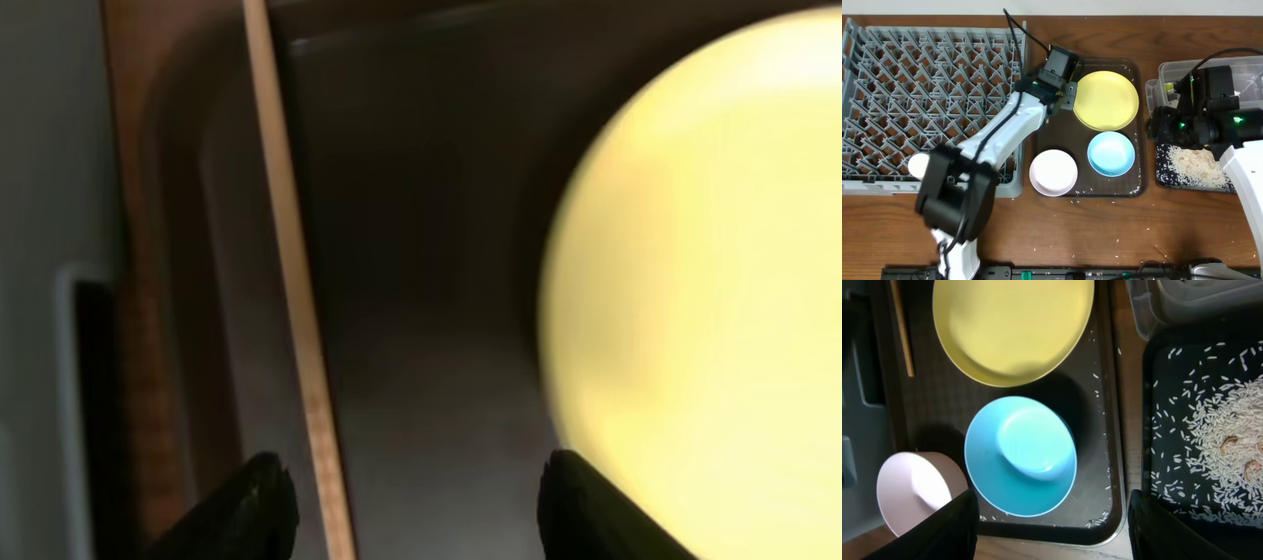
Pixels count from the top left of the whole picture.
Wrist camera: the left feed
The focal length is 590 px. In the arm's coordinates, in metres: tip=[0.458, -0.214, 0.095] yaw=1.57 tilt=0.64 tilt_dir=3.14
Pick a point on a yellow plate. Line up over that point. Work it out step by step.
Yellow plate: pixel (764, 261)
Spot straight below the gripper: (401, 435)
Offset right in the image ~ 0.116 m
Offset up in the image ~ 0.056 m
Image right, in the arm's axes = (cos(yaw), sin(yaw)) = (cos(1.57), sin(1.57)) = (0.001, 1.000)
Image up, in the arm's axes = (-sin(yaw), cos(yaw)) = (-1.000, 0.001)
Move = offset right * image right + offset up * image up = 0.116 * (0.001, 1.000) + 0.056 * (-1.000, 0.001) = (-0.056, 0.116) m
Target = tip + move = (0.458, -0.214) + (-0.056, 0.116) = (0.402, -0.098) m
Length of the move = sqrt((-0.056)**2 + 0.116**2) = 0.129 m
Lined up before the move (within 0.02 m)? 0.129 >= 0.02, so no
